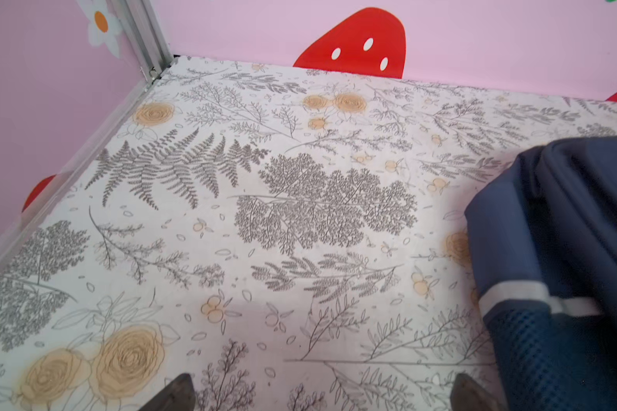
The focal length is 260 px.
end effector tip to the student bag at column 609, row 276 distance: 151 millimetres
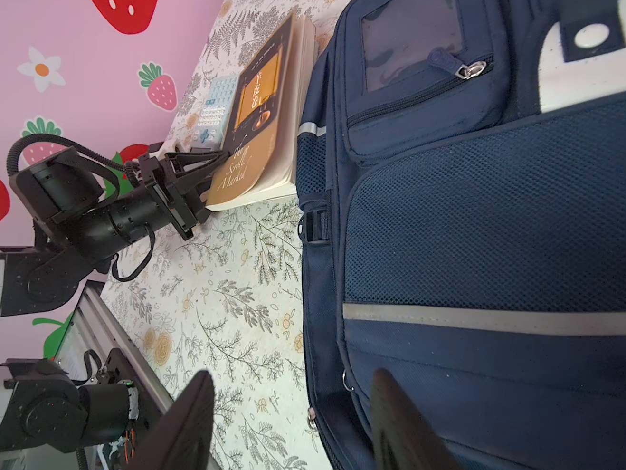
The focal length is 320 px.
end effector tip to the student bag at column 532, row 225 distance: 134 millimetres
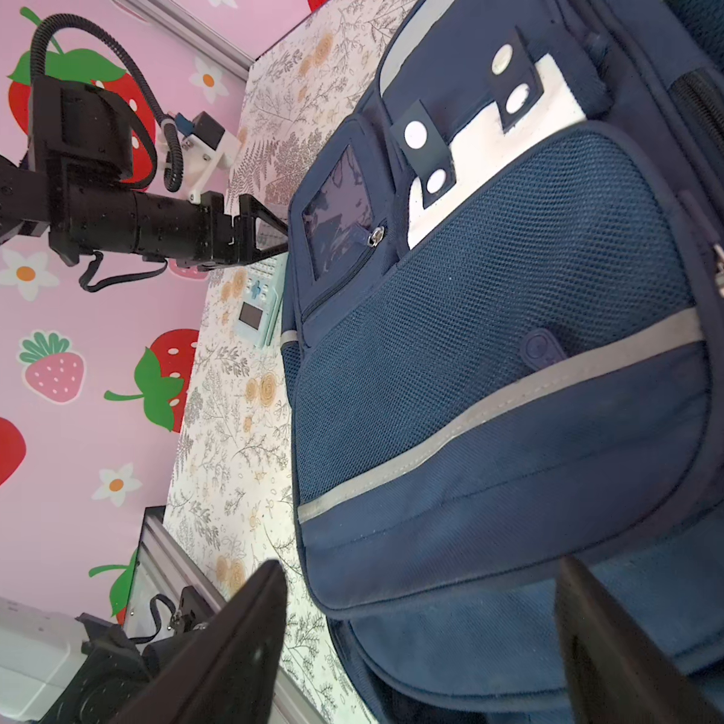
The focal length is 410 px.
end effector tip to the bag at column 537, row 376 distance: 73 millimetres
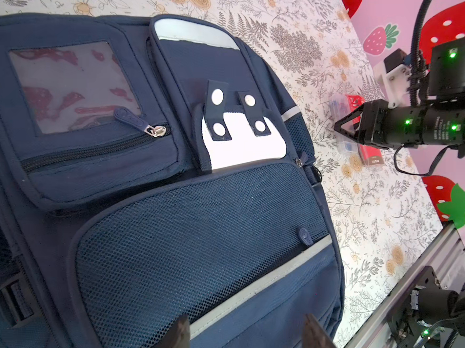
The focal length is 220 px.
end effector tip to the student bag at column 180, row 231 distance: 100 millimetres
